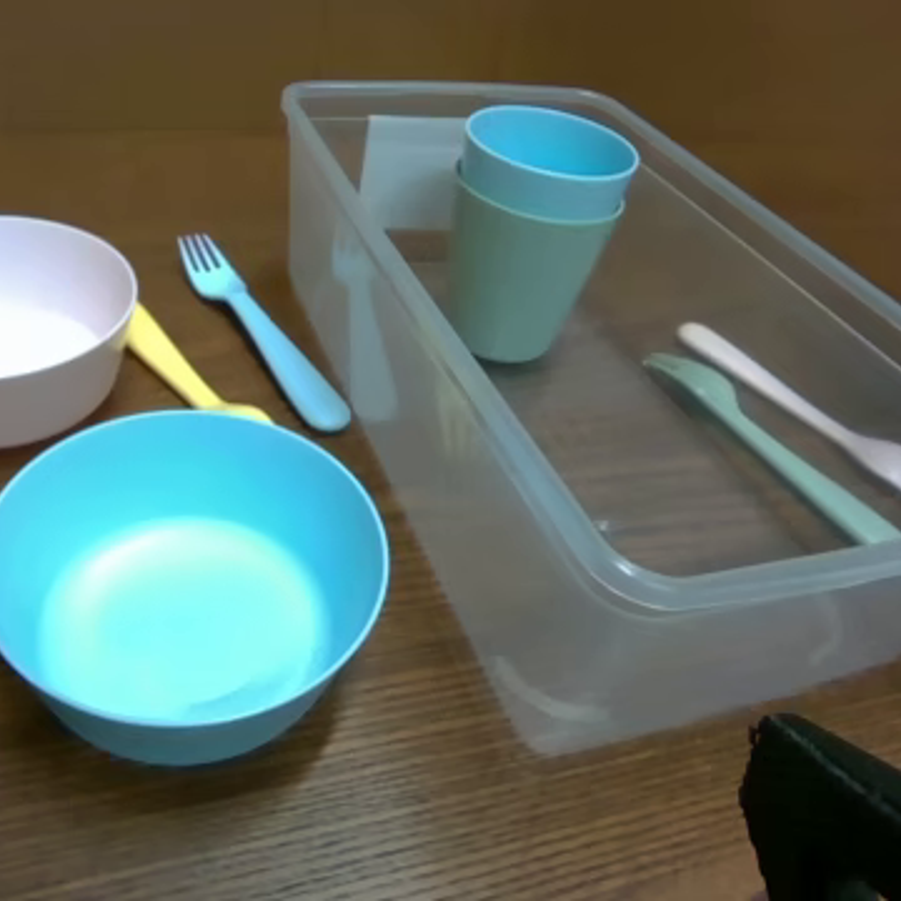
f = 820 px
From where this photo was taken, how far away is the blue bowl at [178, 576]?
=> 11.1 inches
What's the actual width across the blue bowl at [178, 576]?
=> 4.6 inches
